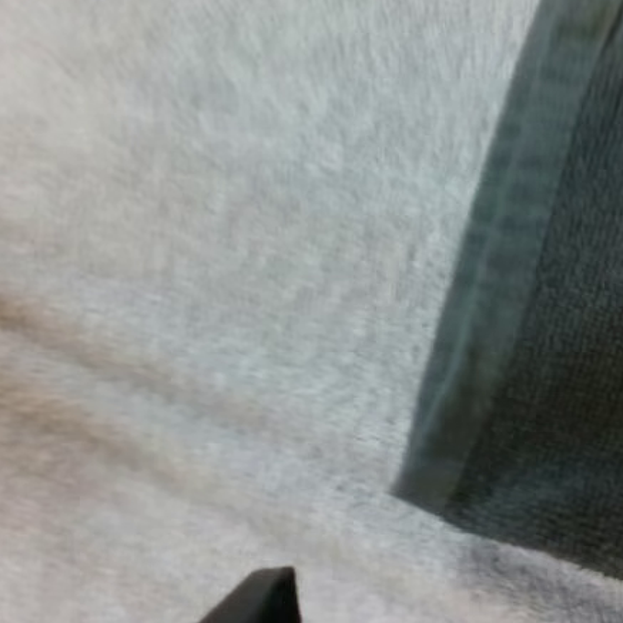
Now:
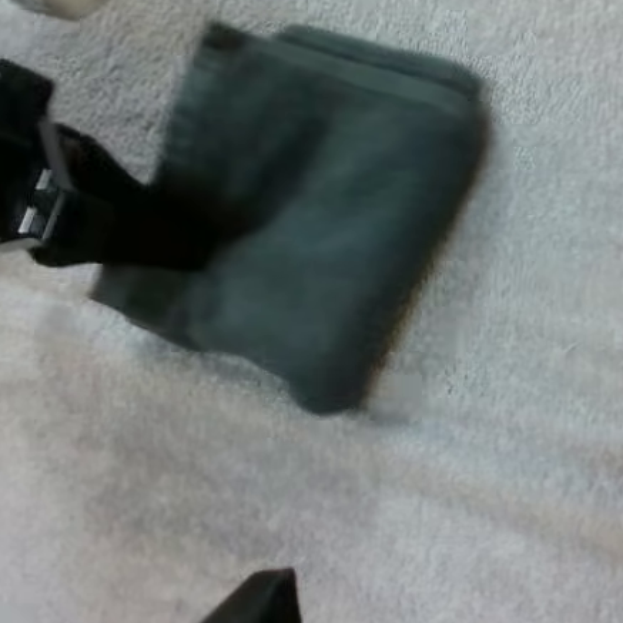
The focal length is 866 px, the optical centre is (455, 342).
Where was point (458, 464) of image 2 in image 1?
[504, 598]
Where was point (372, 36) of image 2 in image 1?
out of view
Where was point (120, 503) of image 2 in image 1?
[57, 595]
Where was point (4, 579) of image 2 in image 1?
out of view
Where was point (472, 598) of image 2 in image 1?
out of view
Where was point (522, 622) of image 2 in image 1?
out of view
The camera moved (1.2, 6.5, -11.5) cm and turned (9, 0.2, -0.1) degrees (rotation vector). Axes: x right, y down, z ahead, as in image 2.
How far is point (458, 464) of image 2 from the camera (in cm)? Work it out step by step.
Same point in image 1: (504, 598)
Lens distortion: small
Without the rotation = (504, 598) rotated by (-9, -0.2, 0.1) degrees = (503, 754)
Shift in y = 754 - 464 = 290 px
Pixels from centre = 754 - 342 = 412 px
Depth = (focal length * move down - pixels from centre * move ahead) / shift = (866 * 6.5 - 412 * (-11.5)) / 290 = (5629 - (-4738)) / 290 = 10367 / 290 = 35.7 cm
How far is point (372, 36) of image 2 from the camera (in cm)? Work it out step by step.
Same point in image 1: out of view, so can't triangulate
Estimated depth: about 40.0 cm
